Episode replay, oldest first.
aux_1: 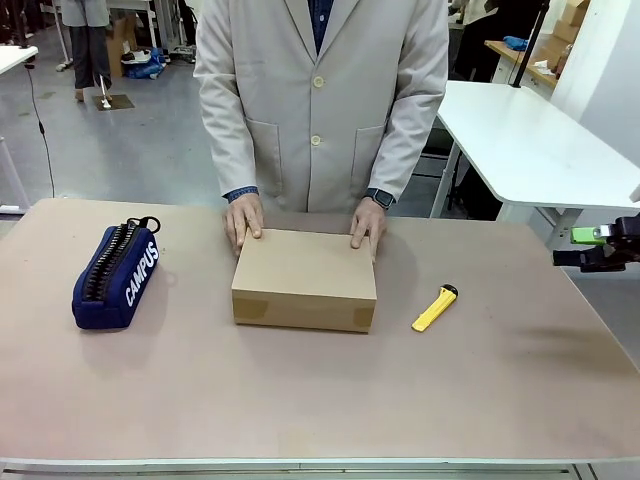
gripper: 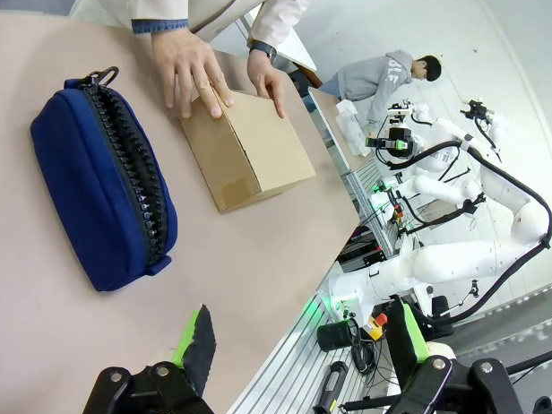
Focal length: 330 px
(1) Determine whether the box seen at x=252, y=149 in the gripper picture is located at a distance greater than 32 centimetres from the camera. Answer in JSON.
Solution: {"result": true}
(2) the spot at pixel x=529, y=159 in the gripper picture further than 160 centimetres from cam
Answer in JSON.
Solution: {"result": true}
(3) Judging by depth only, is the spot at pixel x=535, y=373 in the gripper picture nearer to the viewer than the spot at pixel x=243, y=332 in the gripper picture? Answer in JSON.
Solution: {"result": false}
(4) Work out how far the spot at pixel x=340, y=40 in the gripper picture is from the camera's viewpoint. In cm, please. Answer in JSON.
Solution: {"result_cm": 301.5}
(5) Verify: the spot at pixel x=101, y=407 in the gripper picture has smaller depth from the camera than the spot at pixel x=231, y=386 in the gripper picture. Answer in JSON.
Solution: {"result": true}
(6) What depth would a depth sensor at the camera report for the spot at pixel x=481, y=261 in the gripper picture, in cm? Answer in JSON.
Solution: {"result_cm": 70.3}
